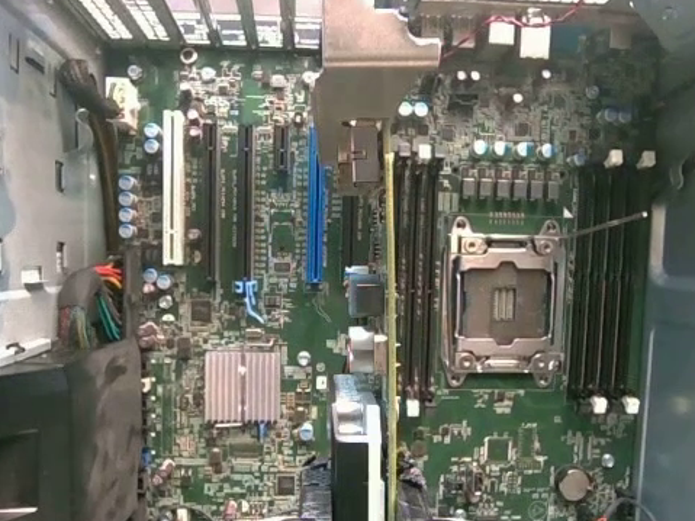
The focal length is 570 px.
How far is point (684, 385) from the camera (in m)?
0.318
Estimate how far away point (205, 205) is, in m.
0.328
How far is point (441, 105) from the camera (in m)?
0.335
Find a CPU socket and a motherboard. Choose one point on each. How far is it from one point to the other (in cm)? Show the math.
CPU socket: at (502, 288), depth ≈ 34.4 cm
Motherboard: at (518, 154), depth ≈ 33.5 cm
Difference in the image plane ≈ 7.9 cm
Depth difference = 34.4 - 33.5 = 0.9 cm
Straight-line distance = sqrt(difference in the image plane^2 + depth difference^2) = sqrt(7.9^2 + 0.9^2) = 8.0 cm
